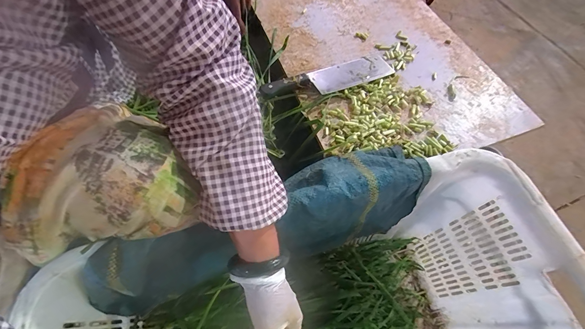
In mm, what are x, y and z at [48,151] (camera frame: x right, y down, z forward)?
(-246, -13, 283)

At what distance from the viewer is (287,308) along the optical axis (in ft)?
1.038

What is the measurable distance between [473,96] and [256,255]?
0.540 meters

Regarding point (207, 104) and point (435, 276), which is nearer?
point (207, 104)

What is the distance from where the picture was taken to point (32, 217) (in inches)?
11.05

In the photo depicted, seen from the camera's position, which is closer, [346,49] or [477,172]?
[477,172]

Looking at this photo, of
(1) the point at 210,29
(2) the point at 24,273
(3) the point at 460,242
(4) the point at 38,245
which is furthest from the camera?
(3) the point at 460,242

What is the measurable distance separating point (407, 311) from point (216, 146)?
22.94 inches

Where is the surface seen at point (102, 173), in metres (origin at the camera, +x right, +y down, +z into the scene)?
(-0.186, 0.009, 0.273)

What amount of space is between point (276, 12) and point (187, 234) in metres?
0.563

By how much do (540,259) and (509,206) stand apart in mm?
80

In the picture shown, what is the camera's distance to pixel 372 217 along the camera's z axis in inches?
19.56

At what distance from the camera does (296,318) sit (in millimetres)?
328

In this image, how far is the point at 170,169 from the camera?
0.954 ft

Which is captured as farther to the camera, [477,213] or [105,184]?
[477,213]

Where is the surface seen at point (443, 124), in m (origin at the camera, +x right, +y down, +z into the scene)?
(0.283, -0.074, 0.526)

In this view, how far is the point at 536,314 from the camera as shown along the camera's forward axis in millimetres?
425

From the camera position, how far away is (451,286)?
60.5 cm

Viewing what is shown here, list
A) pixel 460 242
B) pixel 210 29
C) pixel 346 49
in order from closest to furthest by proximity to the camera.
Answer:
1. pixel 210 29
2. pixel 460 242
3. pixel 346 49

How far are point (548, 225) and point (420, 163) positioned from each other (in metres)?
0.185

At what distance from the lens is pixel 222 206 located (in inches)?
11.35

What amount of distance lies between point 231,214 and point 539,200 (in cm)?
41.9

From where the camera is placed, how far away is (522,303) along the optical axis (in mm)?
444
